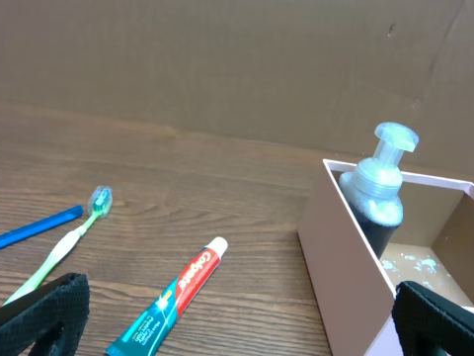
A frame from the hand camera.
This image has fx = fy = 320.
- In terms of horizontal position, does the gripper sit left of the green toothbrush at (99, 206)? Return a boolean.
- false
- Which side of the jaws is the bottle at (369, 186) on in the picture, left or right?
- right
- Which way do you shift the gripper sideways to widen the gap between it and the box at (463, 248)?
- left
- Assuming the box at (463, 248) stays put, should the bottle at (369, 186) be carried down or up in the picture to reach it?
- down
